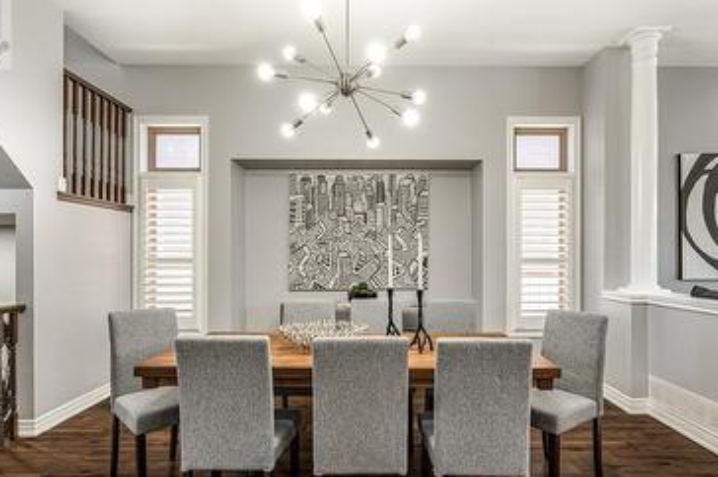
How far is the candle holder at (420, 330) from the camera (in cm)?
272.3
